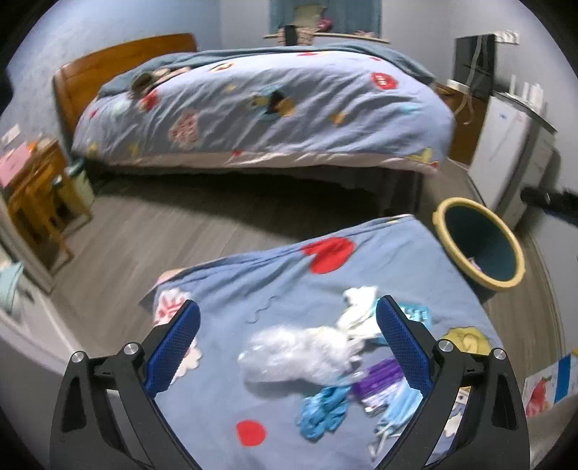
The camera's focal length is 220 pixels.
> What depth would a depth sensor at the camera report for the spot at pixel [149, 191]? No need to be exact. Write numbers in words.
Thirty-eight inches.
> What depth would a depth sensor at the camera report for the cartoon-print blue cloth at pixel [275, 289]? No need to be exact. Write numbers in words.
Thirteen inches.
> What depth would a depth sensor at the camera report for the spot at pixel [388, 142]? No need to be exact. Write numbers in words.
Seventeen inches.
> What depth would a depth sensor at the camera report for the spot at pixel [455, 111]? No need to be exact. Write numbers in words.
Thirty-seven inches.
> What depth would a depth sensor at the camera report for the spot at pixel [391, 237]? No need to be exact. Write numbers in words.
Fifteen inches.
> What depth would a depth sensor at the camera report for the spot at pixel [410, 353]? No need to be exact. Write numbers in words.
Three inches.
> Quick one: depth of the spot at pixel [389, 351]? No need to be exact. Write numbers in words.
Ten inches.
